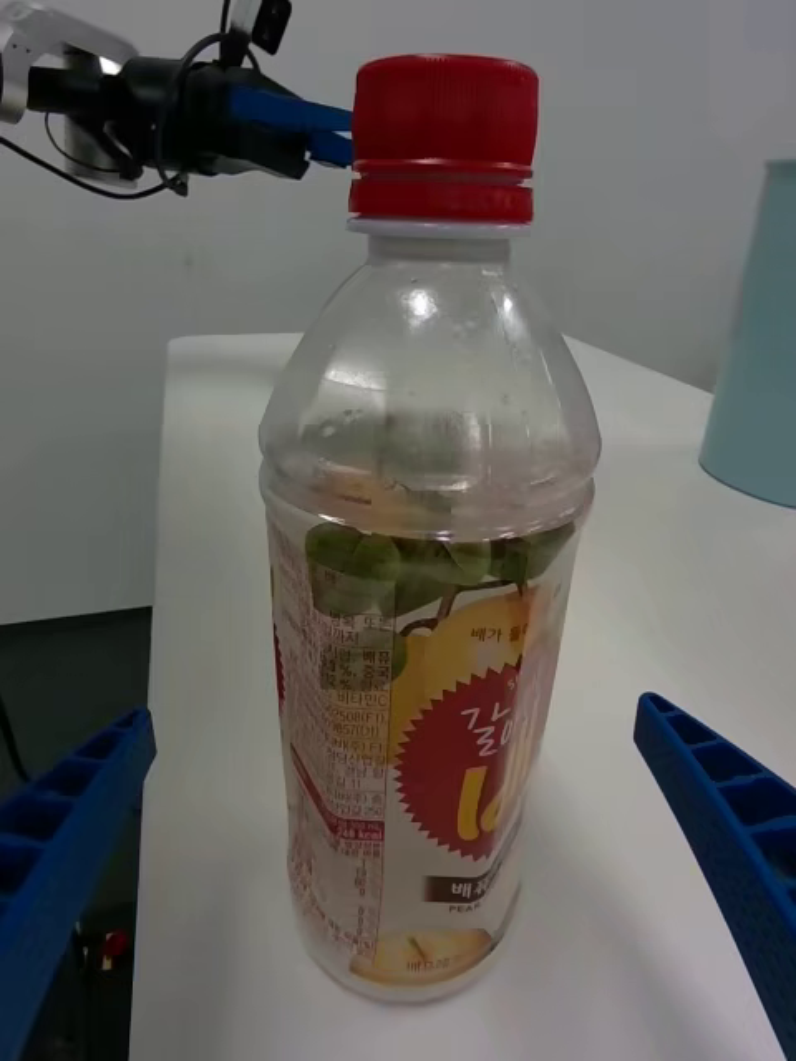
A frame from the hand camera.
the red cap, width
(Unit: millimeters)
Answer:
30
Which object lies further away from the lens, the orange-yellow label or the red cap?
Answer:
orange-yellow label
